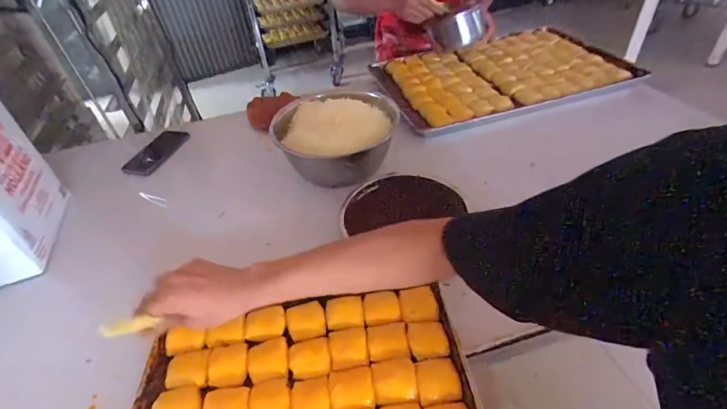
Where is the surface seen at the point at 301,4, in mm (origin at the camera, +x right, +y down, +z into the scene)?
(-333, -1070, 2040)

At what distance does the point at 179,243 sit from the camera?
1.08 metres

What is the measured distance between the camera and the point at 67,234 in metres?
0.94

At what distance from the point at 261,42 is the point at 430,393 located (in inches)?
83.73

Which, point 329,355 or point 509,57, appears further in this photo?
point 509,57

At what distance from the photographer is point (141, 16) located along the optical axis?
4.087 feet

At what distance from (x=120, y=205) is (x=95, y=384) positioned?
446 millimetres

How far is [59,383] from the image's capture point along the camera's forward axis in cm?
71.4

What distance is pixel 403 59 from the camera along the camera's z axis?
3.603ft

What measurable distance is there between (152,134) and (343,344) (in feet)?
2.78

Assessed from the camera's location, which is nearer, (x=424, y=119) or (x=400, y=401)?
(x=400, y=401)

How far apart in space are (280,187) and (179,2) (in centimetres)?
204.6

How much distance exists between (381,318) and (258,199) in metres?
0.61

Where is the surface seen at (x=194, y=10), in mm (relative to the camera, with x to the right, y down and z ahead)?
(-1070, -1220, 2376)

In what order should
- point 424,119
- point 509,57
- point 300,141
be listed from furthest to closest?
1. point 509,57
2. point 424,119
3. point 300,141

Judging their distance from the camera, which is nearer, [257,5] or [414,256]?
[414,256]

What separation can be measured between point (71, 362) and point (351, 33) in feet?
6.70

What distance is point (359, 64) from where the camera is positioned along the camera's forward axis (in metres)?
2.46

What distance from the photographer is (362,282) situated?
44.8 cm

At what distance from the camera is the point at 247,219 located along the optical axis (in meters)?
1.06

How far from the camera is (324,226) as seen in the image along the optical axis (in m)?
1.05

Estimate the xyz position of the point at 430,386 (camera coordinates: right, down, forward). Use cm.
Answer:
(7.7, 21.1, 45.2)

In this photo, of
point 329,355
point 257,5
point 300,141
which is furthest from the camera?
point 257,5
